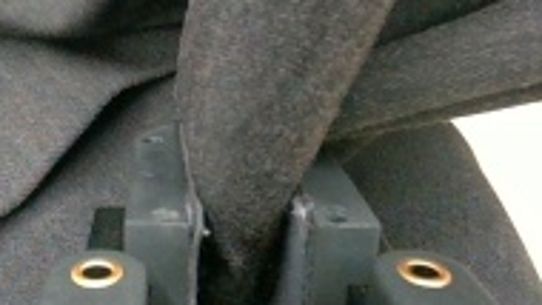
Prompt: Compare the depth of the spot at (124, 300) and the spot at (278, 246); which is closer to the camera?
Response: the spot at (124, 300)

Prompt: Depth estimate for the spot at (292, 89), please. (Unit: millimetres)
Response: around 74 mm

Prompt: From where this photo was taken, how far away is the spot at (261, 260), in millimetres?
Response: around 91 mm

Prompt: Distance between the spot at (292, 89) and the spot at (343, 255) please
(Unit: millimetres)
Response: around 21 mm

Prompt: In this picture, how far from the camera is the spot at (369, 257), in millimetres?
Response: around 79 mm

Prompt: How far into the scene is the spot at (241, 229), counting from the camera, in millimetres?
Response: around 87 mm

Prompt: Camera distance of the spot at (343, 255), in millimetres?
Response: around 78 mm

